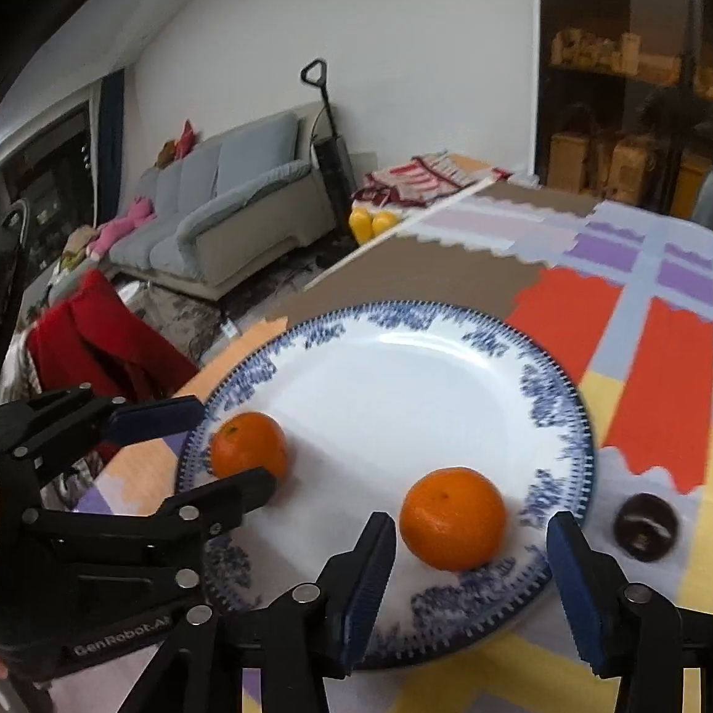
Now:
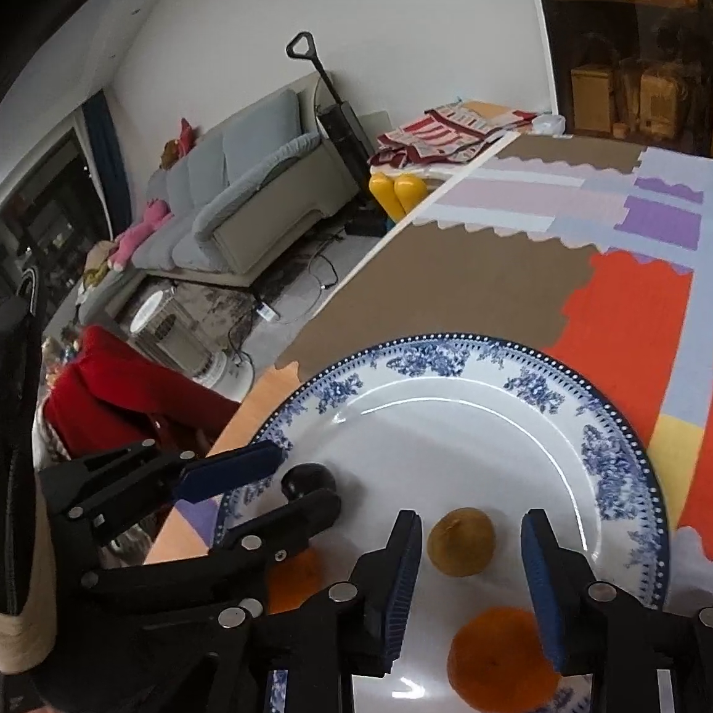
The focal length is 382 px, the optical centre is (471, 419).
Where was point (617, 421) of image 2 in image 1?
[552, 362]
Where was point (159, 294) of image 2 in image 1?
[135, 284]
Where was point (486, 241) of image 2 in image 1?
[454, 253]
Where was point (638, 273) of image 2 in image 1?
[578, 283]
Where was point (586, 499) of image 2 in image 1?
[521, 415]
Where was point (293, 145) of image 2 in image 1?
[285, 169]
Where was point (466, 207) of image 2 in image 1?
[443, 228]
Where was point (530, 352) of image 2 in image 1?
[486, 316]
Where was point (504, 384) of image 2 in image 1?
[462, 337]
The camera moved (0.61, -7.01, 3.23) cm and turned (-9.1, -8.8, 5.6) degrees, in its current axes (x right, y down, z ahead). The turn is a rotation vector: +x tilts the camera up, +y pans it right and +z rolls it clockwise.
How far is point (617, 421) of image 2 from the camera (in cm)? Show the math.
Same point in image 1: (552, 362)
Lens distortion: too large to triangulate
Depth by eye ≈ 15.9 cm
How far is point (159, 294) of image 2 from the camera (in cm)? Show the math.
Same point in image 1: (135, 284)
Lens distortion: too large to triangulate
Depth by eye ≈ 91.7 cm
